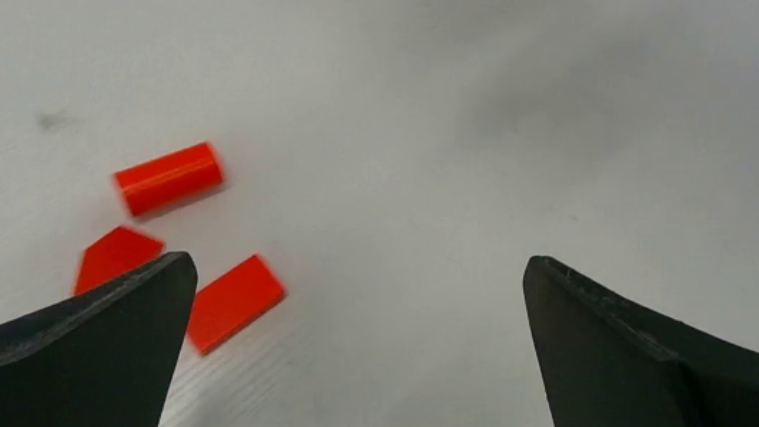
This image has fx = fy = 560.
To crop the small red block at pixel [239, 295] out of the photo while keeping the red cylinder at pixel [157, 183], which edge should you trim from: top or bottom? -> bottom
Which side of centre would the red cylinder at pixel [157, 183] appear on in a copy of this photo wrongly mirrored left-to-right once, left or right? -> right
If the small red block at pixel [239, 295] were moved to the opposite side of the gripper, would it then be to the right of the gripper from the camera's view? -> yes
